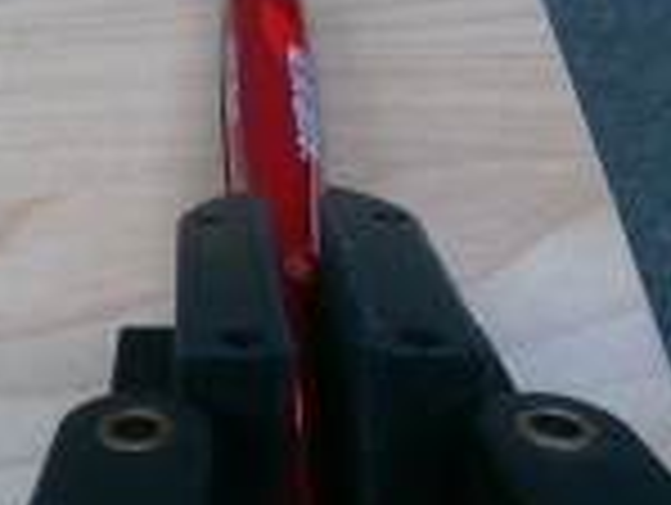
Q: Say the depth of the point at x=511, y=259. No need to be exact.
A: It's 6 inches away.
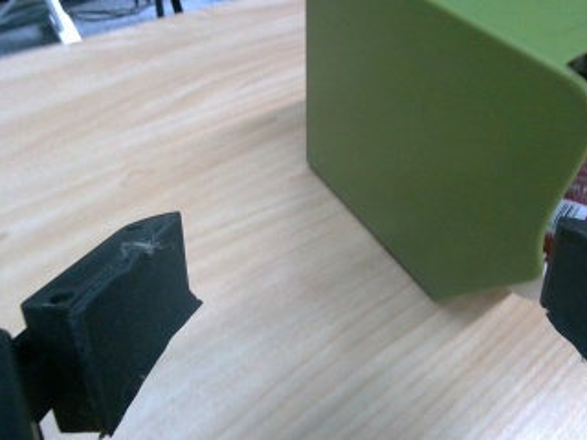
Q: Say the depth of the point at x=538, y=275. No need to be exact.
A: It's 5 inches away.
